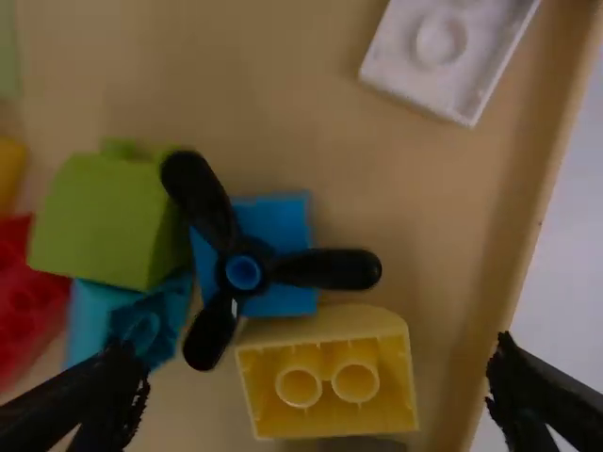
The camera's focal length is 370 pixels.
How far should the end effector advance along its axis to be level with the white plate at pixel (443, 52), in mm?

Looks like 32 mm.

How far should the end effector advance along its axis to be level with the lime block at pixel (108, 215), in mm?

Looks like 14 mm.

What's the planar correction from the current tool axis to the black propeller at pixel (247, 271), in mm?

It's 16 mm to the left and 22 mm up.

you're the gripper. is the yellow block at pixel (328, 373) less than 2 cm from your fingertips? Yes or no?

yes

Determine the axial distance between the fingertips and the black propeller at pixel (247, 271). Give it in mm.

About 10 mm along the axis.

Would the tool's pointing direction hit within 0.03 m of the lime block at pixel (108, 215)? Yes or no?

no

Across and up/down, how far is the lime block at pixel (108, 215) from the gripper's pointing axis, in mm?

The sideways and vertical offset from the gripper's axis to the lime block at pixel (108, 215) is 51 mm to the left and 36 mm up.

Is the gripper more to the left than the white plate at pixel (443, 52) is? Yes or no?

yes

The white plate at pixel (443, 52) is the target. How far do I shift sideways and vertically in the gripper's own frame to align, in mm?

The alignment correction needed for the white plate at pixel (443, 52) in the tool frame is 33 mm to the right and 72 mm up.

